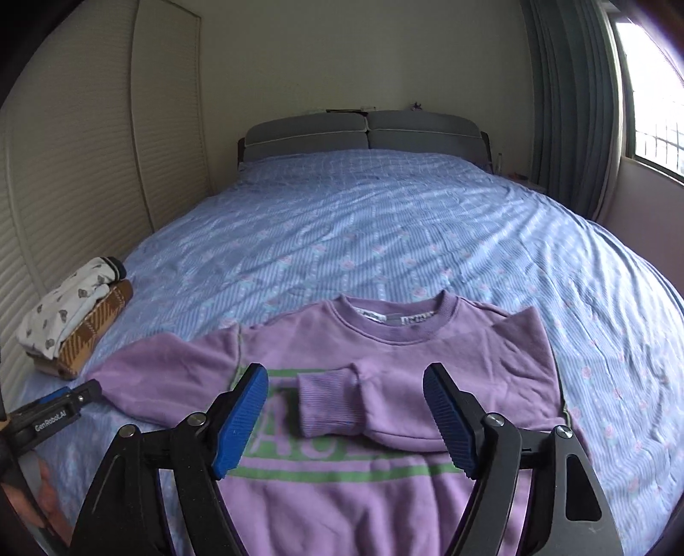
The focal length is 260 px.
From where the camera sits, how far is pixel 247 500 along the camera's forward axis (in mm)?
156

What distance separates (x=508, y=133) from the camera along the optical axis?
167.1cm

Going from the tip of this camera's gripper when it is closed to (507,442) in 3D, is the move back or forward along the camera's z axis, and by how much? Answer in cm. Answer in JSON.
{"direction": "back", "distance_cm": 7.1}

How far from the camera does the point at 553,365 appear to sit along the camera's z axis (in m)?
0.215

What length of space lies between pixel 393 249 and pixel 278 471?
0.386 meters

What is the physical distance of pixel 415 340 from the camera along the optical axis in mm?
288

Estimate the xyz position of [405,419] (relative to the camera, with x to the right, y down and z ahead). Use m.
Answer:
(0.051, 0.108, 0.206)

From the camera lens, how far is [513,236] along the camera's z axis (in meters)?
0.501

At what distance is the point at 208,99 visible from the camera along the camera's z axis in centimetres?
156.5

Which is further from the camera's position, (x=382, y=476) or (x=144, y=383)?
(x=144, y=383)

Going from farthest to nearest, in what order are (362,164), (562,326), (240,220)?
1. (362,164)
2. (240,220)
3. (562,326)

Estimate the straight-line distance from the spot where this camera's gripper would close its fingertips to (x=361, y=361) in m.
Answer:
0.139

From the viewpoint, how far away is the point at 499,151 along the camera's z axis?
1.784m

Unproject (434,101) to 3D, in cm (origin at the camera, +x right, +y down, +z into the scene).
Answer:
(71.9, -156.4, 162.1)

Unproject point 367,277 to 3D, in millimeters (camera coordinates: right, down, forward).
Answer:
(31, -26, 394)

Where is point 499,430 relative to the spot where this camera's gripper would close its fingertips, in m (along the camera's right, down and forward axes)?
(0.047, 0.006, -0.065)

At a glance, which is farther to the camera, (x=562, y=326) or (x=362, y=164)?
(x=362, y=164)

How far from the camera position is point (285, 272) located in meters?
0.408

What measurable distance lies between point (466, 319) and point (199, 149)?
2362 millimetres

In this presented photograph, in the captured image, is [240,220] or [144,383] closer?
[144,383]

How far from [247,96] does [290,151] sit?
2.551 feet

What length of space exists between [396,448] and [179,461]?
0.608ft

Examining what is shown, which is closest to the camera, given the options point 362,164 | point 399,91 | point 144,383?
point 144,383

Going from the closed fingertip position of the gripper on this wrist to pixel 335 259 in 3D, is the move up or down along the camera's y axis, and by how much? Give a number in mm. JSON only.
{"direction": "up", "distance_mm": 95}

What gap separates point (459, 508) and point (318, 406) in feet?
0.503

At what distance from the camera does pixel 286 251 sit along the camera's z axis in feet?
1.586

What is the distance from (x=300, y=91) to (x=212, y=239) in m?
1.792
